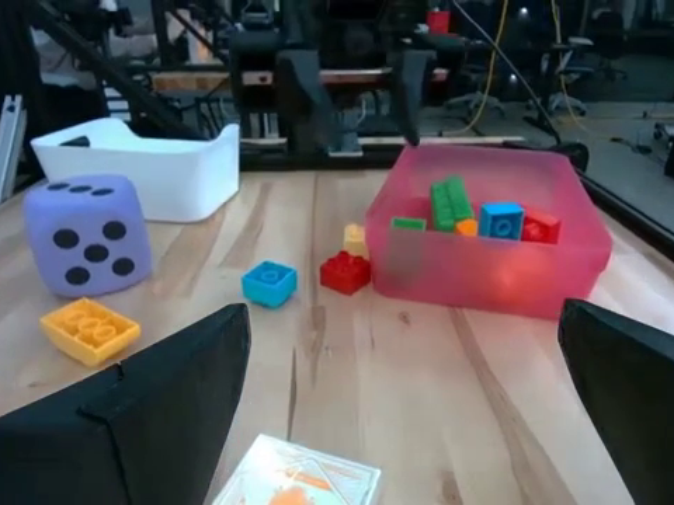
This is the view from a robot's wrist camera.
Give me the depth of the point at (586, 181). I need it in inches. Maybe 22in.
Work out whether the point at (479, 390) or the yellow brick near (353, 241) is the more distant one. That would be the yellow brick near (353, 241).
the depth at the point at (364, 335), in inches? 13in or so.
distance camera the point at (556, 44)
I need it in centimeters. Looks like 345cm.
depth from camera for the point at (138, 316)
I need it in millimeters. Looks like 365mm.
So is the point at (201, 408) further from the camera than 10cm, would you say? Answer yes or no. No
